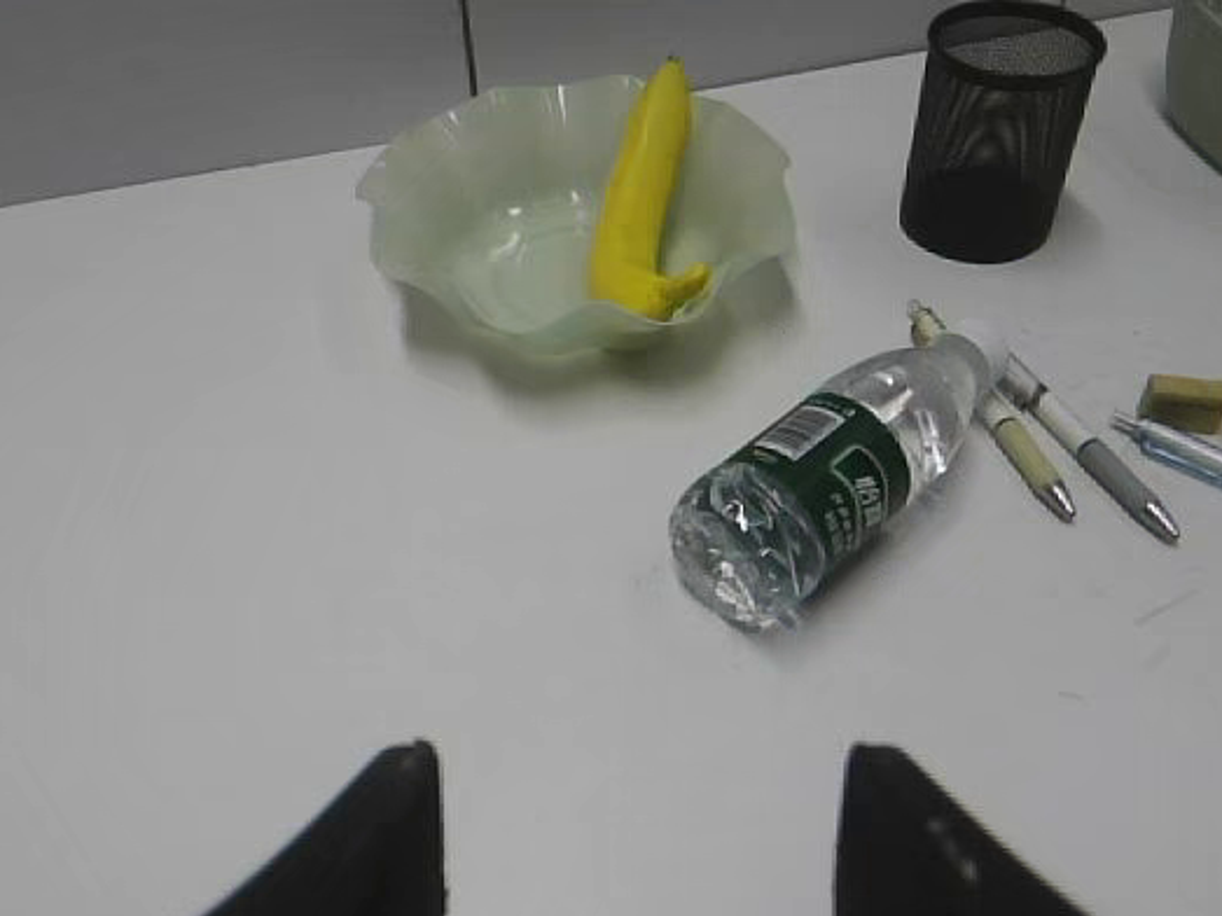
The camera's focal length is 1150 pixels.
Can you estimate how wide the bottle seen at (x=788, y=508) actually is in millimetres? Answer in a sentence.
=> From the image, the width of the bottle seen at (x=788, y=508) is estimated at 56 mm.
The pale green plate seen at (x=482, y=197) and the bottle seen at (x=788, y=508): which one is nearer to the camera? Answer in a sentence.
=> Of the pale green plate seen at (x=482, y=197) and the bottle seen at (x=788, y=508), the lower depth value goes to the bottle.
